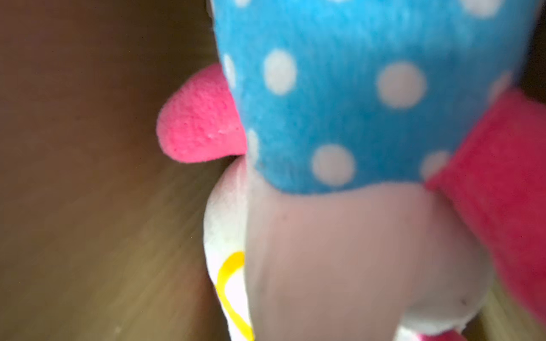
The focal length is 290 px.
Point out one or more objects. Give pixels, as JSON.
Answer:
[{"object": "plush toy", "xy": [350, 29]}]

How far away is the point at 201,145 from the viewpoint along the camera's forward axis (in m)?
0.092

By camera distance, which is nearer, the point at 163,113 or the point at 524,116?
the point at 524,116

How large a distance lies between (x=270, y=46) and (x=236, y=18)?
10mm

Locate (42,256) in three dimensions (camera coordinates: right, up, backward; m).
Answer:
(-0.062, -0.021, -0.091)

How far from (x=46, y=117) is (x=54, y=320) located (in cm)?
5.4

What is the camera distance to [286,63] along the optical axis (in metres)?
0.054

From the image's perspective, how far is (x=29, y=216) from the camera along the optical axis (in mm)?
87

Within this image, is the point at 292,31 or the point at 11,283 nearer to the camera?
the point at 292,31

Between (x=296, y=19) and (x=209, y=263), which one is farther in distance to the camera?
(x=209, y=263)

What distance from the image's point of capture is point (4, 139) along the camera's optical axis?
0.261 feet

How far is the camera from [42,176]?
89mm

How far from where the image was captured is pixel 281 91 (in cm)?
5.7

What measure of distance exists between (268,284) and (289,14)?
0.053 meters

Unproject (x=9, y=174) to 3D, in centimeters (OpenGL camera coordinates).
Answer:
(-6.4, 0.0, -8.2)

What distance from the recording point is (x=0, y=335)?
0.084m

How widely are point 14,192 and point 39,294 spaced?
1.07 inches

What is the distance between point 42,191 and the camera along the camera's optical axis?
90 mm
